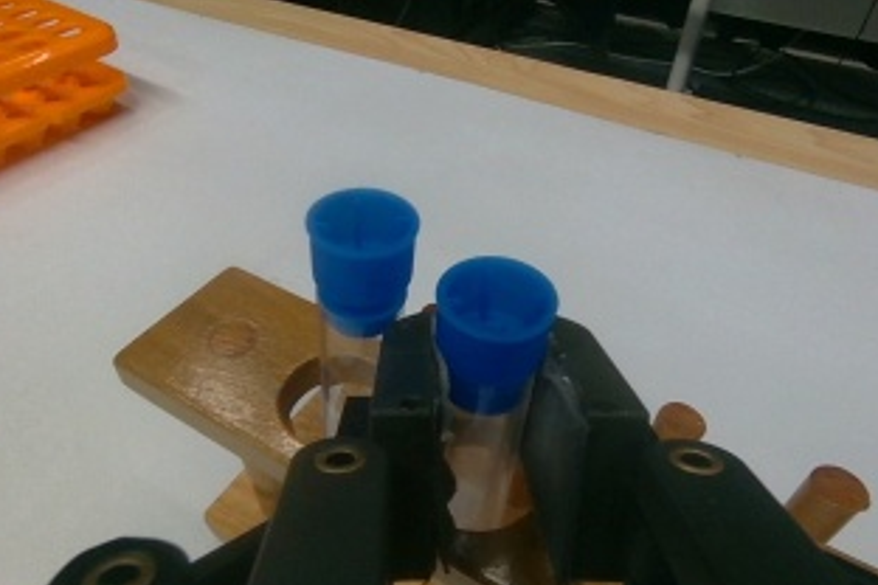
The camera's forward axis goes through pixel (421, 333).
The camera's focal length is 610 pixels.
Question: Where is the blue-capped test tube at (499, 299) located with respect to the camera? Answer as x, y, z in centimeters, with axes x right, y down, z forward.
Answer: (1.1, -0.5, 8.3)

